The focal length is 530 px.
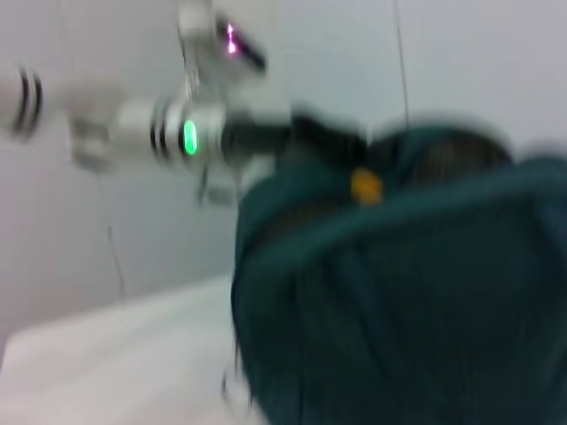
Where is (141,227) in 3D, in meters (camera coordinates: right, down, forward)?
(-0.414, 0.037, 1.503)

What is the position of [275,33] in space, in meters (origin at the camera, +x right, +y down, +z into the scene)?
(-0.029, -0.370, 1.095)

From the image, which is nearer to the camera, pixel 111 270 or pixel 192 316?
pixel 192 316

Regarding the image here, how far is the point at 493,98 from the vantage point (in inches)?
25.38

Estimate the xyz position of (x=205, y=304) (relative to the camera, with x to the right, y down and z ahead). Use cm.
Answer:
(-10.9, 11.7, 70.4)

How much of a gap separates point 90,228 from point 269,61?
27.11 inches

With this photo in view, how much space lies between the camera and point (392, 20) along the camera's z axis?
2.512 feet

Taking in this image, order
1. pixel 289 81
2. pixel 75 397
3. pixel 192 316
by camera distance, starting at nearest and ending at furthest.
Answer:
pixel 75 397 < pixel 192 316 < pixel 289 81

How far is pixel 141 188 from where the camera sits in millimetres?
1480

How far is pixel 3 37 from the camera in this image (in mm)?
1299

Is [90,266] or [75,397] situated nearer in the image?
[75,397]

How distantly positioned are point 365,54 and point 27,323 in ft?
3.83

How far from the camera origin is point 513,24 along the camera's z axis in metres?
0.59

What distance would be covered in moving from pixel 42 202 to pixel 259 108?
62.6 centimetres

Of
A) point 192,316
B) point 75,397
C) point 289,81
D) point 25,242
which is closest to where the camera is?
point 75,397

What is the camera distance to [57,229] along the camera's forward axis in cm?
143.3

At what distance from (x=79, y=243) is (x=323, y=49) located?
893 mm

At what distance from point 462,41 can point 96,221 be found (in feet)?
3.64

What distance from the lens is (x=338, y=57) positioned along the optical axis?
90.6 centimetres

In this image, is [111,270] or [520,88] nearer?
[520,88]

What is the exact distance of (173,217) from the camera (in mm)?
1527

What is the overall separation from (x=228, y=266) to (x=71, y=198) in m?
0.48

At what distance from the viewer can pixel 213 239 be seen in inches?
62.27
